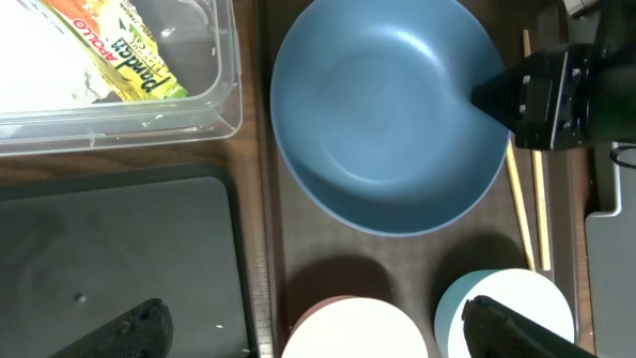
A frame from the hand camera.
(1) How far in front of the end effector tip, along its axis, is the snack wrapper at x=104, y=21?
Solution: About 199 mm along the axis.
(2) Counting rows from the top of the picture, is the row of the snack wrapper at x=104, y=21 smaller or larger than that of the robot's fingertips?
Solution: The row number is smaller for the snack wrapper at x=104, y=21.
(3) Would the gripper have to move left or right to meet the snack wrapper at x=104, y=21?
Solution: Looks like left.
